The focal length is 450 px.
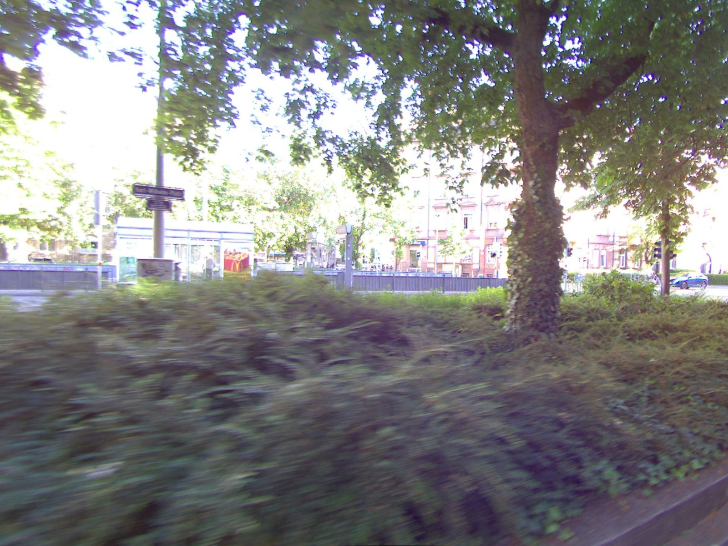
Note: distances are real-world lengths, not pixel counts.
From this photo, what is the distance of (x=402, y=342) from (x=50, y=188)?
37.9 metres

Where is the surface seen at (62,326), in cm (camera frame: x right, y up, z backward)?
(-213, -36, -334)

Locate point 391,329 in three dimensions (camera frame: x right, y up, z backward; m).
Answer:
(0.31, -0.60, -4.95)

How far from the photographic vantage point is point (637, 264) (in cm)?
5394

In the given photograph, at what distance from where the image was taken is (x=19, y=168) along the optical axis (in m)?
33.2

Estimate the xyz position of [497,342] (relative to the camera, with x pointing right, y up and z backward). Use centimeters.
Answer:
(174, -87, -570)

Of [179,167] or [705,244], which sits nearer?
[179,167]

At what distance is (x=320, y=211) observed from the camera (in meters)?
37.4

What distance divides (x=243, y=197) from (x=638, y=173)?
32036mm

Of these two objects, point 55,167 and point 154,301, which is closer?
point 154,301

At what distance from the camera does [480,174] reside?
700 centimetres

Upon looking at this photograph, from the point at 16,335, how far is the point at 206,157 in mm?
6135

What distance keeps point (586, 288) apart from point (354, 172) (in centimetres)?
767

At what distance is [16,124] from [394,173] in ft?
22.1

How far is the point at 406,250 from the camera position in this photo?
2163 inches

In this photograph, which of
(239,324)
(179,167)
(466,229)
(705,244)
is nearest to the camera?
(239,324)

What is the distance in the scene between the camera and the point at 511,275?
19.1ft

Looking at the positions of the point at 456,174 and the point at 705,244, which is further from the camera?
the point at 705,244

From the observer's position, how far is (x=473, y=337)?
550cm

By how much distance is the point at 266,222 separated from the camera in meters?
37.0

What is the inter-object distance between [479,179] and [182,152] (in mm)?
5109

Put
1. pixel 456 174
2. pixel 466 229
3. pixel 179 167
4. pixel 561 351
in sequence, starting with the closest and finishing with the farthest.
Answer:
pixel 561 351, pixel 179 167, pixel 456 174, pixel 466 229

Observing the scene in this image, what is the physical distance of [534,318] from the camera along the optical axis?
5586 millimetres
